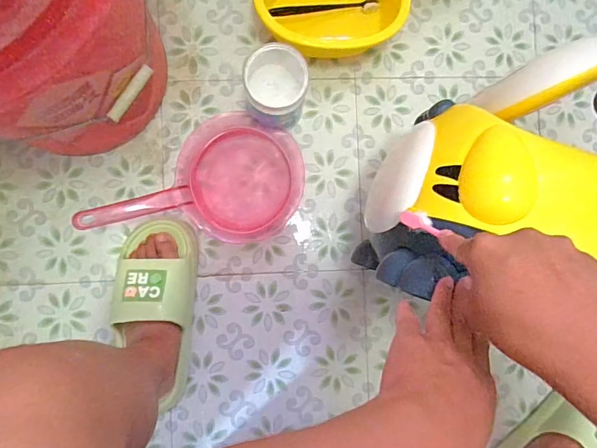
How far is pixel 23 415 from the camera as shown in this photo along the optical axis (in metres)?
0.18

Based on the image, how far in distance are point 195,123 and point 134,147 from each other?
10.0 centimetres

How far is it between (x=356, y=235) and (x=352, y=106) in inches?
7.98

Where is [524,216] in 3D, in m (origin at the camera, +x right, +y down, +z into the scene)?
(0.194, -0.007, 0.357)

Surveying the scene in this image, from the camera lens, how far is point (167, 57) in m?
0.64

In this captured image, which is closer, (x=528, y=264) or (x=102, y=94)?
(x=528, y=264)

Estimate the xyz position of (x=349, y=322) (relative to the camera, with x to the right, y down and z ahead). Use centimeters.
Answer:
(7.8, 15.0, 63.8)

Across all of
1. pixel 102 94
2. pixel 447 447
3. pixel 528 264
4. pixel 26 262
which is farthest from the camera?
pixel 26 262

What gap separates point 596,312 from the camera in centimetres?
21.1

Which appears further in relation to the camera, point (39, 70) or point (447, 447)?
point (39, 70)

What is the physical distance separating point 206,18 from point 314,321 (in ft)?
1.64

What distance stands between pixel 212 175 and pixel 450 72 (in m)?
0.42

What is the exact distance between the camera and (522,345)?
0.722ft

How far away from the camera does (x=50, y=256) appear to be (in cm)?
61.1

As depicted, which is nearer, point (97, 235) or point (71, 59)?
point (71, 59)

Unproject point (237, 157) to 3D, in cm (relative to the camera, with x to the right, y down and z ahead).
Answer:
(-9.0, -9.9, 61.8)

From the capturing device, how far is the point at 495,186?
36.0cm

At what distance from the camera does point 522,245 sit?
0.25m

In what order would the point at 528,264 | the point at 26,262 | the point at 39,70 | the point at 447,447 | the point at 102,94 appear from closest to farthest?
1. the point at 447,447
2. the point at 528,264
3. the point at 39,70
4. the point at 102,94
5. the point at 26,262

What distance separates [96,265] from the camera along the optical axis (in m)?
0.62

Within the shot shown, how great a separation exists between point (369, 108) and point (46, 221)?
51.9cm

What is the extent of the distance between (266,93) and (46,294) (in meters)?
0.43

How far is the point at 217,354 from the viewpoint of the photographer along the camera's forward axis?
2.051ft
